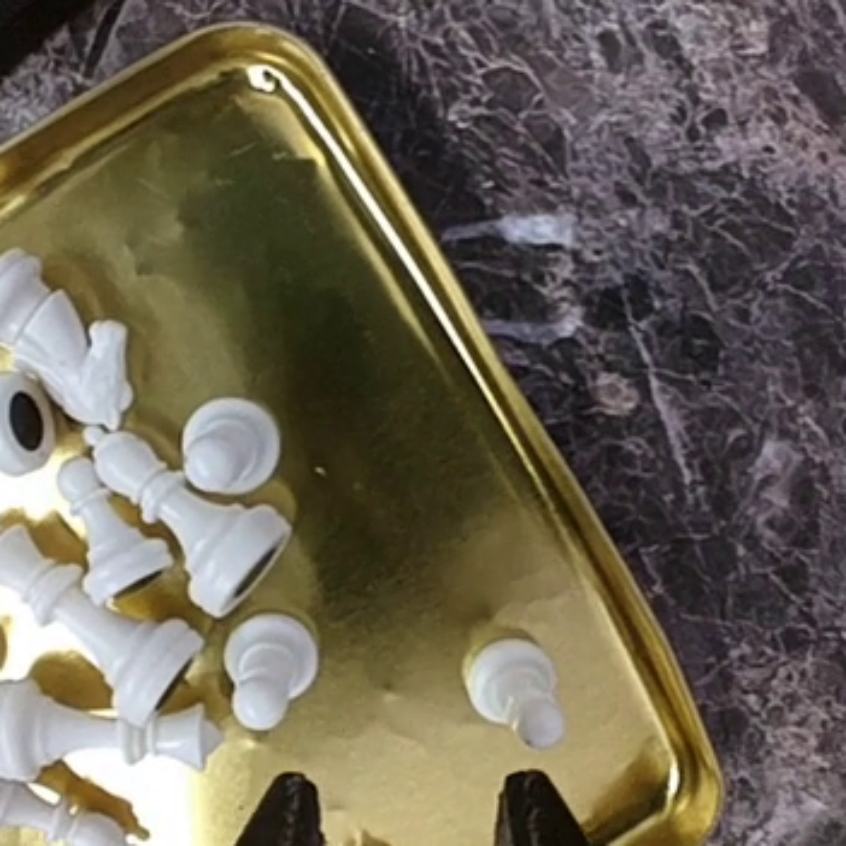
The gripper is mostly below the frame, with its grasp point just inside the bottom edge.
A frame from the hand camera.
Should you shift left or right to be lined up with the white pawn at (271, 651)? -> Left, judging by the image.
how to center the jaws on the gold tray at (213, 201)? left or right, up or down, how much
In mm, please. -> The move is 33 millimetres left and 59 millimetres up.
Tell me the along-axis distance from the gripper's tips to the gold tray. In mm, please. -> About 70 millimetres.
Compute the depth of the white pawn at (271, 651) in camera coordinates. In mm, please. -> Roughly 132 millimetres.
